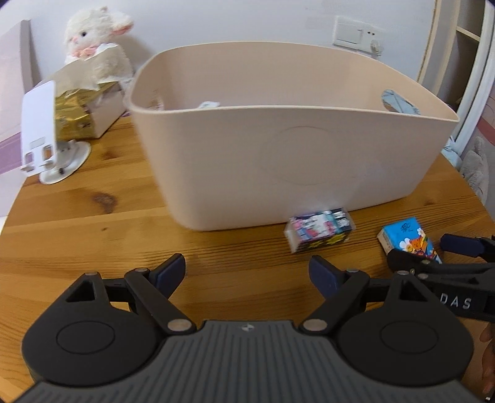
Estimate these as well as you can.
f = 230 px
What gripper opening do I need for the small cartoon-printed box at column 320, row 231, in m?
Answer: Just about 0.027m.
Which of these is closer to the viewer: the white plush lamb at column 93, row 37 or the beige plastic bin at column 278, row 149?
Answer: The beige plastic bin.
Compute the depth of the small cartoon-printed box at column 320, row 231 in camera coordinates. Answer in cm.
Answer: Close to 17.3cm.
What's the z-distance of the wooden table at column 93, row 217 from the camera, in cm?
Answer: 20.0cm or so.
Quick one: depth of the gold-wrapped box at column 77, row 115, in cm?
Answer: Maybe 25.8cm.
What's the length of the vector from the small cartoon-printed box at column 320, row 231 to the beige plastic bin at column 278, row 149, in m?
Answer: 0.081m or so.
